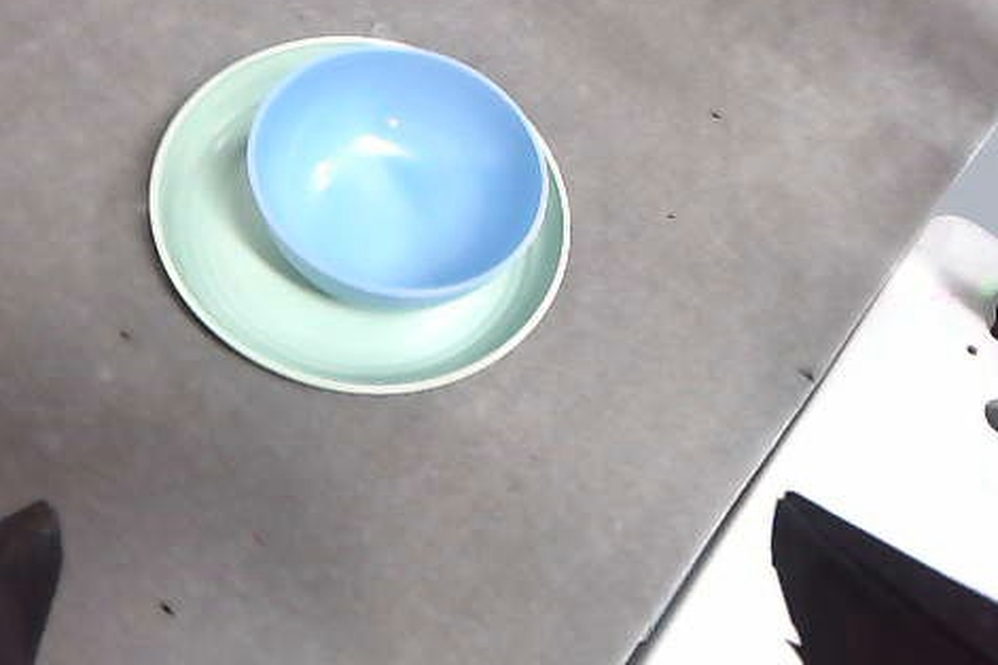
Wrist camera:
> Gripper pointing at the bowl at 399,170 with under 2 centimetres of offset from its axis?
no
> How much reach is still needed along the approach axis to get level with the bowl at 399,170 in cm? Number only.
37.0
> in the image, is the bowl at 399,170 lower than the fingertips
no
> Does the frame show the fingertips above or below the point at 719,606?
above
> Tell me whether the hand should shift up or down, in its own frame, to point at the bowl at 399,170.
down
